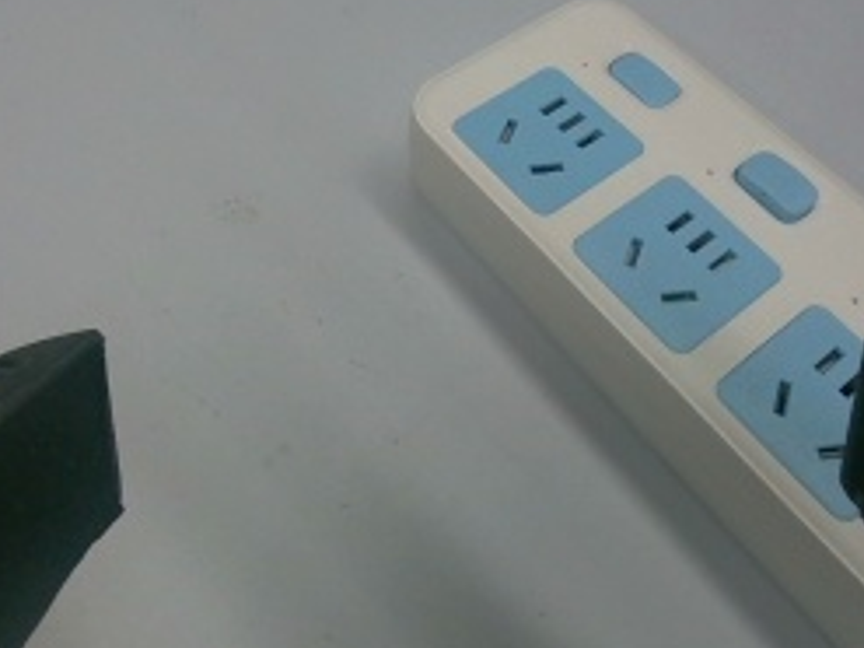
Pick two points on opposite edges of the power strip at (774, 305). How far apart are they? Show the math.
Real size: about 7.3 cm
Edge pixels: (657, 448), (859, 202)
Apparent size = sqrt((859 - 657)^2 + (448 - 202)^2) = 318 px
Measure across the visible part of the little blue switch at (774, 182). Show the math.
Real size: about 1.7 cm
Edge pixels: (751, 159), (806, 213)
Apparent size = sqrt((806 - 751)^2 + (213 - 159)^2) = 77 px
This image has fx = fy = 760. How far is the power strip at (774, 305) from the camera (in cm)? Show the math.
Distance from the camera = focal length * real size / apparent size = 760 * 7.3 / 318 = 17.4 cm
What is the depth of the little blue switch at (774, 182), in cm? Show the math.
Distance from the camera = focal length * real size / apparent size = 760 * 1.7 / 77 = 16.8 cm
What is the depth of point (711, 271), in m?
0.162
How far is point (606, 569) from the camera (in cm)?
16.1
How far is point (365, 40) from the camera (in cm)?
23.4
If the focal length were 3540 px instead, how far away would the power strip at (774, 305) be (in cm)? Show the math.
Distance from the camera = focal length * real size / apparent size = 3540 * 7.3 / 318 = 81.3 cm
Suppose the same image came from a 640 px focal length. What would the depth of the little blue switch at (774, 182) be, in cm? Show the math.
Distance from the camera = focal length * real size / apparent size = 640 * 1.7 / 77 = 14.1 cm
